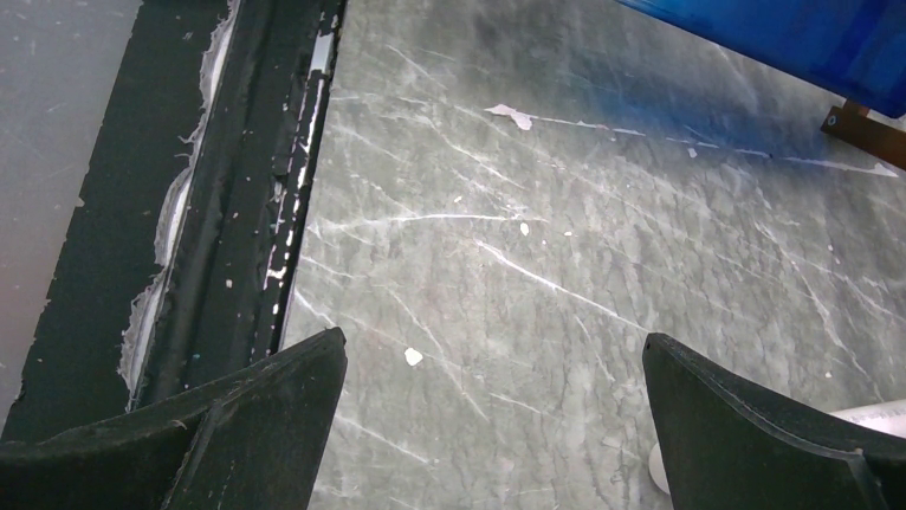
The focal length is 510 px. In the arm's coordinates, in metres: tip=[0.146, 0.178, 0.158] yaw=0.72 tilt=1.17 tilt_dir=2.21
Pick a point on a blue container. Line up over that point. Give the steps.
Blue container: pixel (868, 47)
Going straight down, the gripper lands at: (453, 391)
Offset right in the picture ≈ 0.230 m
Offset up in the picture ≈ 0.194 m
Picture right, in the arm's axes = (cos(yaw), sin(yaw)) = (cos(0.72), sin(0.72)) = (0.752, 0.659)
Picture up, in the arm's axes = (-sin(yaw), cos(yaw)) = (-0.659, 0.752)
Move = offset right × picture right + offset up × picture up = 0.230 × (0.752, 0.659) + 0.194 × (-0.659, 0.752) = (0.045, 0.297) m
Target = tip + move = (0.146, 0.178) + (0.045, 0.297) = (0.191, 0.475) m
Length of the move = √(0.045² + 0.297²) = 0.300 m
Already lined up (within 0.02 m)? 0.300 ≥ 0.02, so no
